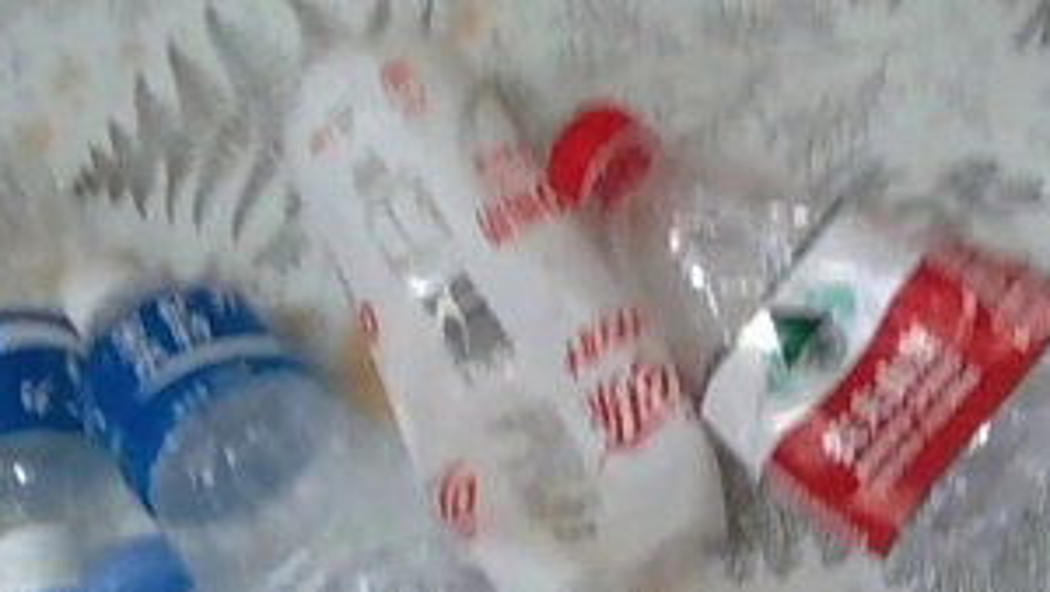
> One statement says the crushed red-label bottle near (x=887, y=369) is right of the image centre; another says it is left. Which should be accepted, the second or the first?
The first.
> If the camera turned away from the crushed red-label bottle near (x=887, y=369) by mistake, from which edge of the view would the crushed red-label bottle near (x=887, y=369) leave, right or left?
Right.
